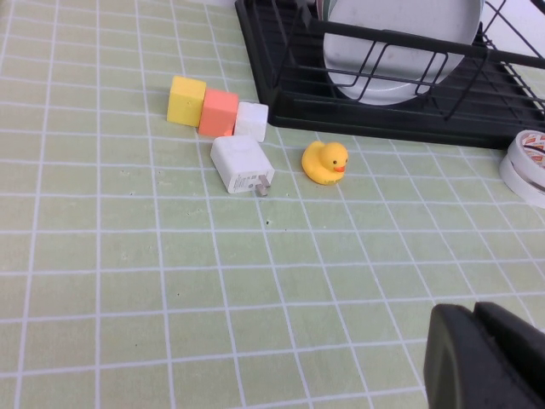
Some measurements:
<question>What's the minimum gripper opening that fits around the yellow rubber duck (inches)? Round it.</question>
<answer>approx. 2 inches</answer>
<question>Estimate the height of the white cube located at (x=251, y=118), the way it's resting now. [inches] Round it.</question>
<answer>approx. 1 inch</answer>
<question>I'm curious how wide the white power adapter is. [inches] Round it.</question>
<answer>approx. 2 inches</answer>
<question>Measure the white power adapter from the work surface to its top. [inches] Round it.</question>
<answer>approx. 1 inch</answer>
